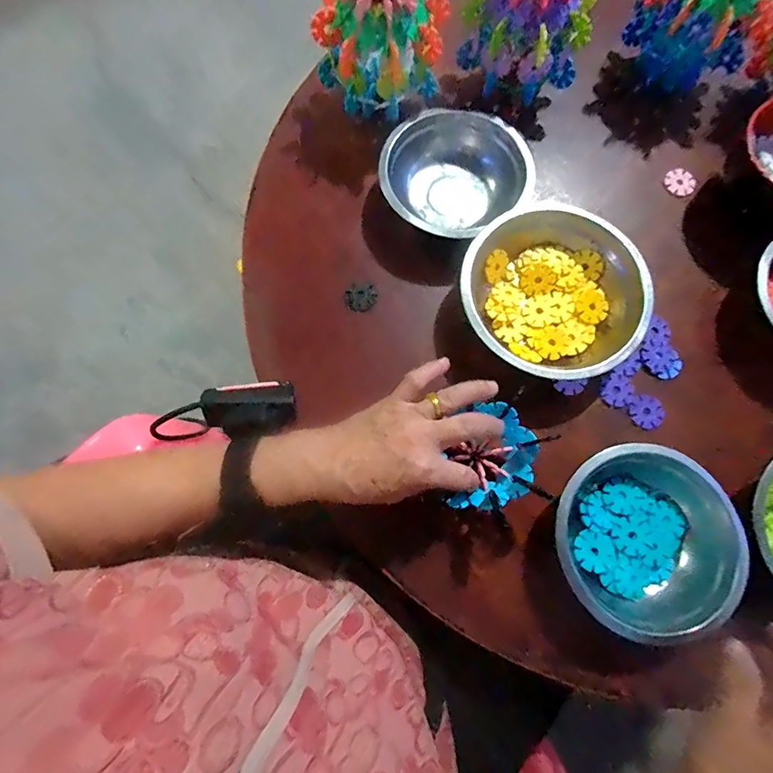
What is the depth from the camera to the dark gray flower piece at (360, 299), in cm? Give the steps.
Opposite edges: (343, 297), (378, 297)
Actual size parallel to the image plane ≈ 3.5 cm
Size in the image = 378 - 343 = 35 px
Focal length ≈ 450 px
Distance from the camera = focal length * actual size / size in the image = 450 * 3.5 / 35 = 45.0 cm
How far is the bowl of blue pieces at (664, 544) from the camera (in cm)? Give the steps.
Opposite edges: (650, 443), (650, 646)
Actual size parallel to the image plane ≈ 16.5 cm
Size in the image = 646 - 443 = 203 px
Distance from the camera = focal length * actual size / size in the image = 450 * 16.5 / 203 = 36.6 cm
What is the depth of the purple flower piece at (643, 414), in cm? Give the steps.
Opposite edges: (626, 412), (665, 412)
Actual size parallel to the image plane ≈ 3.6 cm
Size in the image = 665 - 626 = 39 px
Distance from the camera = focal length * actual size / size in the image = 450 * 3.6 / 39 = 41.5 cm
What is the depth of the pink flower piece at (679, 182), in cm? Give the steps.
Opposite edges: (662, 182), (697, 182)
Actual size parallel to the image plane ≈ 3.7 cm
Size in the image = 697 - 662 = 35 px
Distance from the camera = focal length * actual size / size in the image = 450 * 3.7 / 35 = 47.6 cm
